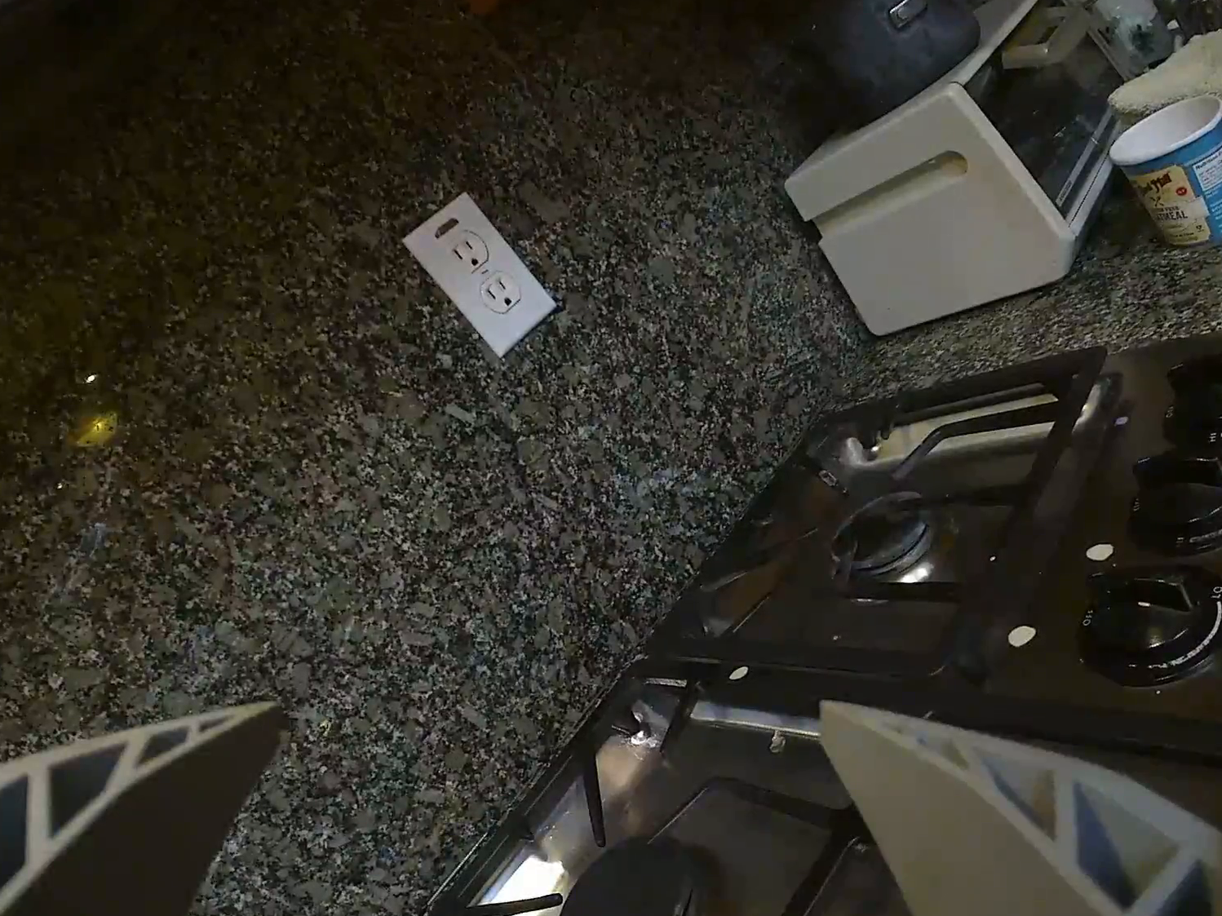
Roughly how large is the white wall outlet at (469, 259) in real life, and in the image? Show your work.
Actual size ≈ 11.1 cm
Edge pixels: (433, 215), (527, 331)
Size in the image = √((527 - 433)² + (331 - 215)²) = 149 px
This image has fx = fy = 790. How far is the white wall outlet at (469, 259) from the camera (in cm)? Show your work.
Distance from the camera = focal length × actual size / size in the image = 790 × 11.1 / 149 = 58.9 cm
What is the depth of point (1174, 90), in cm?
52.2
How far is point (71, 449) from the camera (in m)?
0.47
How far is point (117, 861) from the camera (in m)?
0.07
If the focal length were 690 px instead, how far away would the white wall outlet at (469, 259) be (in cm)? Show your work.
Distance from the camera = focal length × actual size / size in the image = 690 × 11.1 / 149 = 51.4 cm
